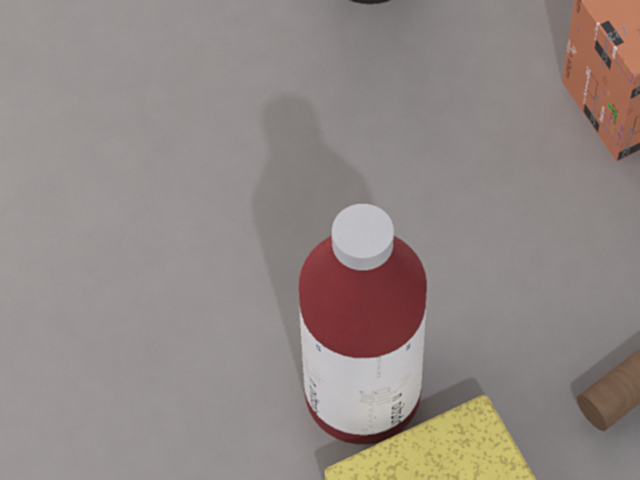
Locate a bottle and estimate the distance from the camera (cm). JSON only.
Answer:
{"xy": [362, 328], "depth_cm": 105.7}

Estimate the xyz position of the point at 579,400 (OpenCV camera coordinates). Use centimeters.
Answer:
(14.5, 9.0, 117.6)

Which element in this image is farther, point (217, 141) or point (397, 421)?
point (217, 141)

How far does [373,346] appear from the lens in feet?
3.50

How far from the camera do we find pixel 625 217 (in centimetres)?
124.5

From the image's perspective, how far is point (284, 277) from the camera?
1.23 m

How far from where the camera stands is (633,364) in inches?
46.17

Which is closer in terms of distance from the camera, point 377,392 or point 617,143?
point 377,392

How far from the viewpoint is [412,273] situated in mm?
1063

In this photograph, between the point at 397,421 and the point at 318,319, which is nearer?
the point at 318,319

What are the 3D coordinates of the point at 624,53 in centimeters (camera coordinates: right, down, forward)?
(17.1, -10.5, 118.5)

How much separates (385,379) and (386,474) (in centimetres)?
6.2

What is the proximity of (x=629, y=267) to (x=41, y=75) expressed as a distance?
14.89 inches

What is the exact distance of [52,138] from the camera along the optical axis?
127.8 cm

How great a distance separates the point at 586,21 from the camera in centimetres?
120.9

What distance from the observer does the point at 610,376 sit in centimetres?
117.1

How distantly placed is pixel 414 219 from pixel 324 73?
0.12m

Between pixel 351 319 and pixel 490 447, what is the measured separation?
0.14 metres
